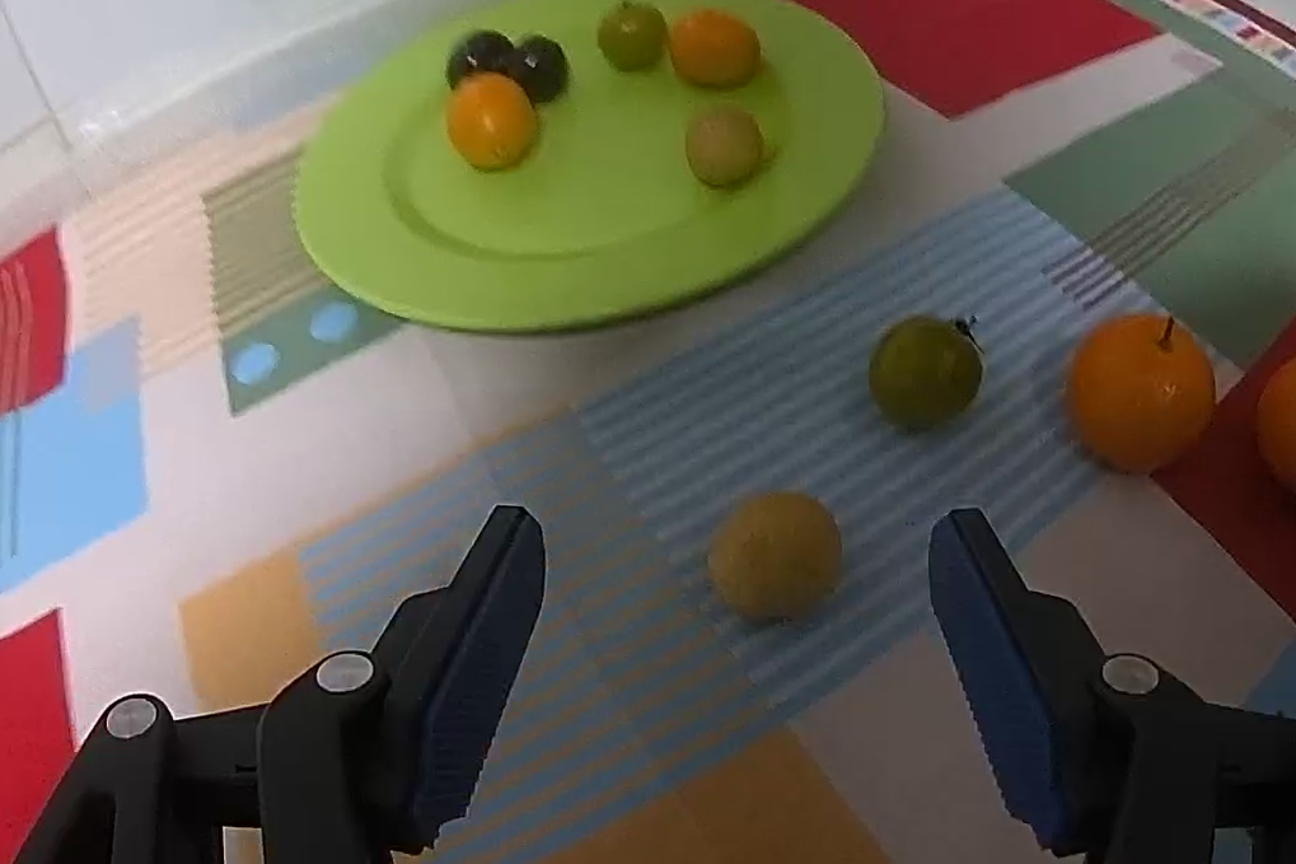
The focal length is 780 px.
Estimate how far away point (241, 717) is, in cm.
6.7
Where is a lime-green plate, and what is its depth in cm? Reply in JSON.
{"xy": [600, 225], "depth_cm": 24.9}
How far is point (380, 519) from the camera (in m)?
0.183
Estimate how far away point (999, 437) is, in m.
0.193
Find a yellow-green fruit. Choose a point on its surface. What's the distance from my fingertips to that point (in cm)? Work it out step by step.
Where the fingertips would meet: pixel (734, 526), depth: about 13.1 cm
Yellow-green fruit: pixel (777, 552), depth: about 15.3 cm
Forward = object depth - fingertip depth = 15.3 - 13.1 = 2.2 cm
Right of the fingertips: about 0.9 cm
Down from the fingertips: about 1.2 cm
Distance = sqrt(forward^2 + right^2 + down^2) = sqrt(2.2^2 + 0.9^2 + 1.2^2) = 2.7 cm
